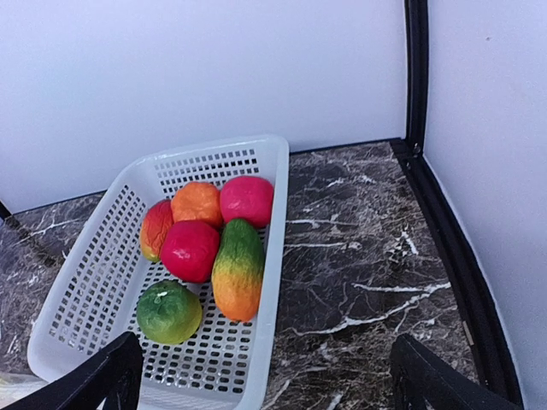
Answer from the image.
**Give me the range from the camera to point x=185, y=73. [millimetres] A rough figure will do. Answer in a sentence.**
From the lens, point x=185, y=73 is about 457 millimetres away.

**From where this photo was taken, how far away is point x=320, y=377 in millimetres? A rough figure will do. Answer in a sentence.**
Point x=320, y=377 sits 251 millimetres from the camera.

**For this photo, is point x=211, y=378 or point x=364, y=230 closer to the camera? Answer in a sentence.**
In the depth comparison of point x=211, y=378 and point x=364, y=230, the closer one is point x=211, y=378.

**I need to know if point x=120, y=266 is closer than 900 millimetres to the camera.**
Yes.

